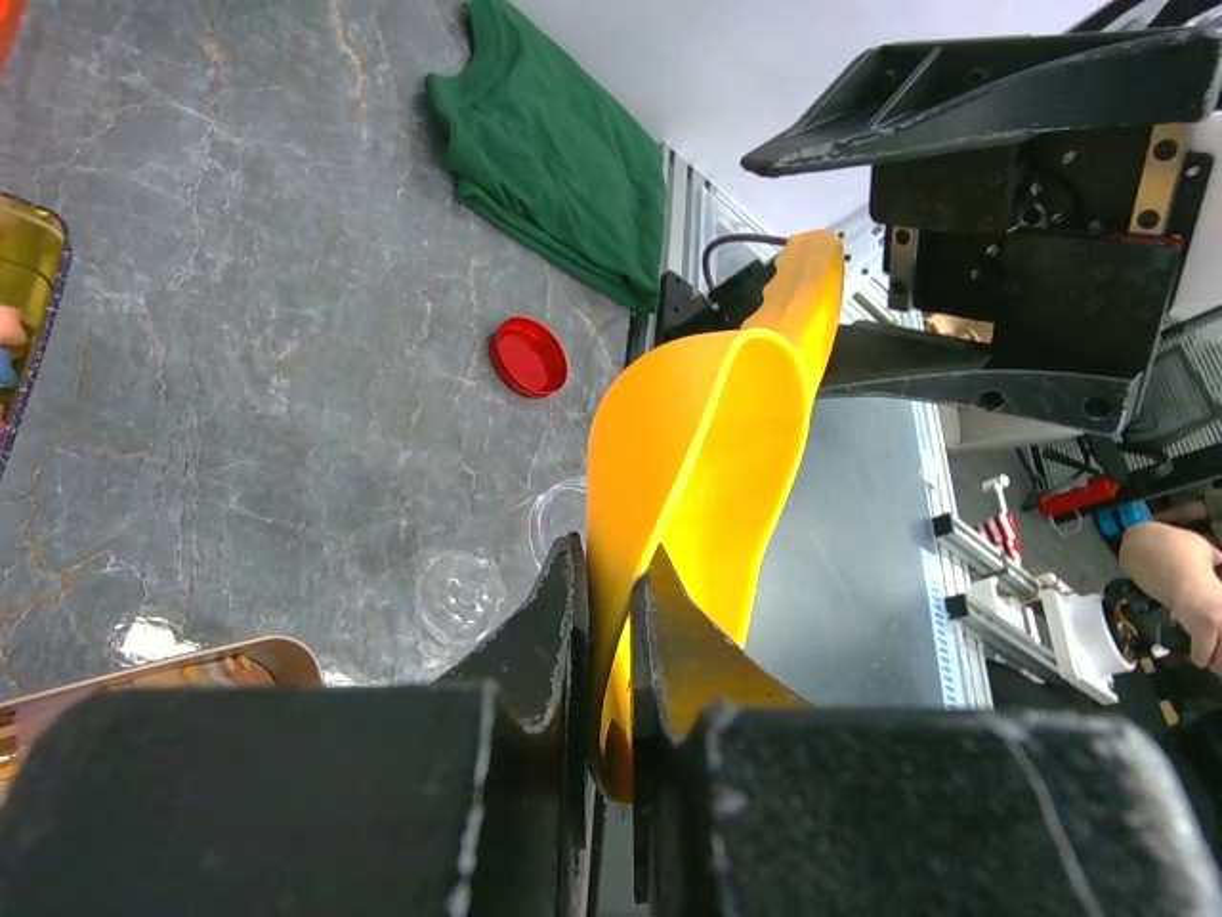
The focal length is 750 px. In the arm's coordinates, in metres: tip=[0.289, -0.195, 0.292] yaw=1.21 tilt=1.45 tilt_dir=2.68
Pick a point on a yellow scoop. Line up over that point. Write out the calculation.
Yellow scoop: pixel (745, 419)
Spot straight below the gripper: (613, 554)
Offset right in the picture ~ 0.034 m
Offset up in the picture ~ 0.042 m
Picture right, in the arm's axes = (cos(yaw), sin(yaw)) = (cos(1.21), sin(1.21)) = (0.353, 0.936)
Picture up, in the arm's axes = (-sin(yaw), cos(yaw)) = (-0.936, 0.353)
Move = offset right * picture right + offset up * picture up = 0.034 * (0.353, 0.936) + 0.042 * (-0.936, 0.353) = (-0.027, 0.047) m
Goal = tip + move = (0.289, -0.195) + (-0.027, 0.047) = (0.262, -0.148) m
Length of the move = sqrt((-0.027)**2 + 0.047**2) = 0.054 m
Lined up to begin with (within 0.02 m)? 0.054 >= 0.02, so no
